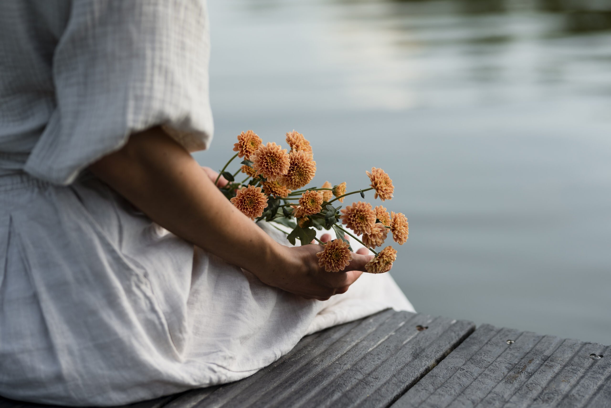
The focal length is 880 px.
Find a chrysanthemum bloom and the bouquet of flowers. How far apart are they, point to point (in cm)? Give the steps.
Chrysanthemum bloom: pixel (270, 161), depth: about 108.0 cm
Bouquet of flowers: pixel (311, 202), depth: about 109.4 cm
Gap across the image: about 7.2 cm
Depth gap = 109.4 - 108.0 = 1.4 cm
Total distance = sqrt(gap across the image^2 + depth gap^2) = sqrt(7.2^2 + 1.4^2) = 7.3 cm
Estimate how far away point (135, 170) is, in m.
0.909
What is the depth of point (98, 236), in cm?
95.1
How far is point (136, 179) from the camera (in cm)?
91.5
